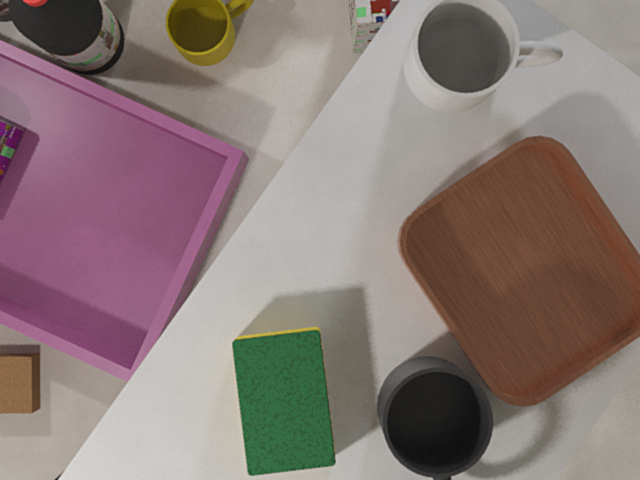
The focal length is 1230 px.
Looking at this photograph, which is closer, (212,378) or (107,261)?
(212,378)

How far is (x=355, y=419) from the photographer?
0.92 meters

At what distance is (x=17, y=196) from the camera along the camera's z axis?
154.8 cm

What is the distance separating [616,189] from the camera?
3.022ft

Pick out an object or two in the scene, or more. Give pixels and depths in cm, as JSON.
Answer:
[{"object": "tray", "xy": [526, 270], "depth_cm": 91.8}]

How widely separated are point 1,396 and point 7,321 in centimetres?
12.5

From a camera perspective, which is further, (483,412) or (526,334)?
(526,334)

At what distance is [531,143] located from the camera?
89.7cm

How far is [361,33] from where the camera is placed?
1.41 m

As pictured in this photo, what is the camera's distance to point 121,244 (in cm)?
154.7

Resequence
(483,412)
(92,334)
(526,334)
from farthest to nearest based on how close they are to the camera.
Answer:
(92,334)
(526,334)
(483,412)

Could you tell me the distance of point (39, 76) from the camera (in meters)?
1.55

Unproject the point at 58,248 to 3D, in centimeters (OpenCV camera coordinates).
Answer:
(-32.9, 1.1, 154.7)

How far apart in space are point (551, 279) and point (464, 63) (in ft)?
0.57

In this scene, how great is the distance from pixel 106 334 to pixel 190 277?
0.15 m

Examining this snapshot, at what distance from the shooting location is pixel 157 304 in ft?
5.07

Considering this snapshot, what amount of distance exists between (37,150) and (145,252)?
0.19m

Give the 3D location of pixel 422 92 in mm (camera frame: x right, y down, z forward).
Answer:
(74, -106, 882)
